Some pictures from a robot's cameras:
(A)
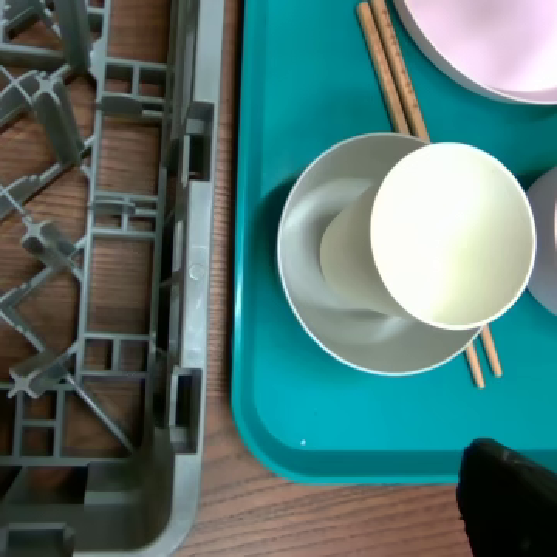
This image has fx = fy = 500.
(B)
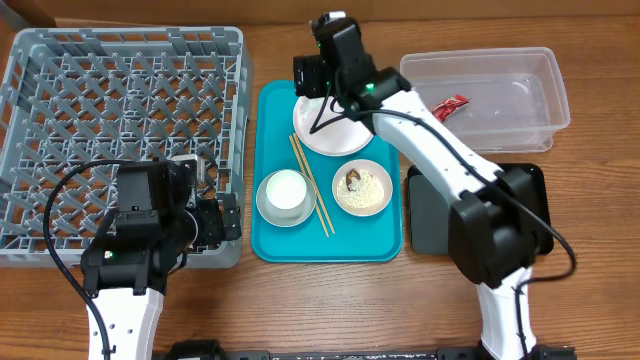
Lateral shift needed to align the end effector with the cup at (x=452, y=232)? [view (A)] Right 9.9 centimetres.
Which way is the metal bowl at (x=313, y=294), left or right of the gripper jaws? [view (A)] Right.
